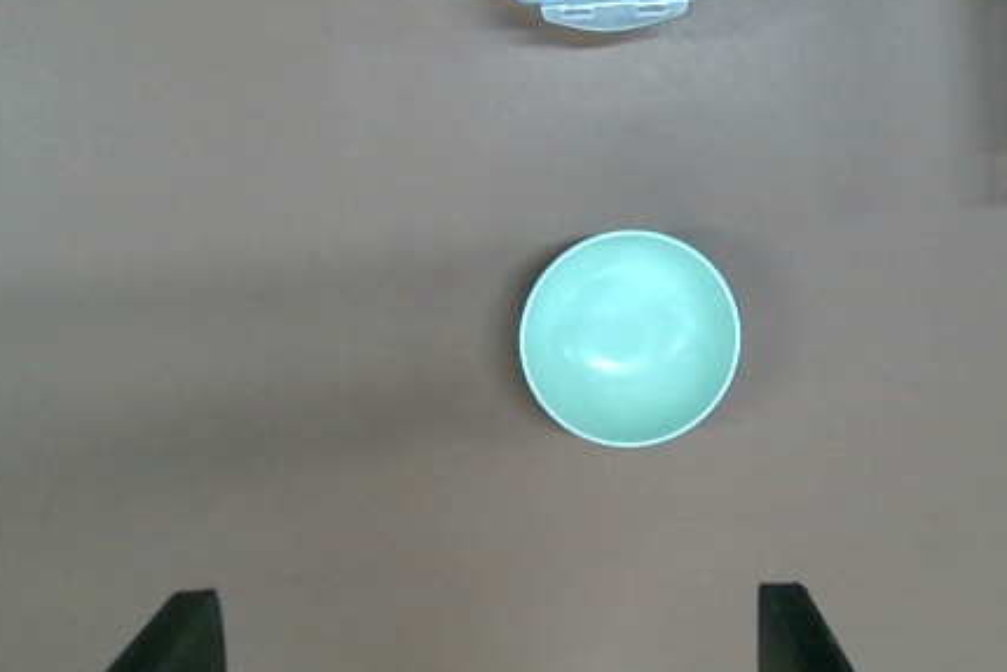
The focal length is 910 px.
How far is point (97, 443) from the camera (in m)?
0.604
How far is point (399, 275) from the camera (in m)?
0.592
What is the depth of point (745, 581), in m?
0.628
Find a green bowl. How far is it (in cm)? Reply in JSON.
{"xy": [631, 333], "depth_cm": 59.6}
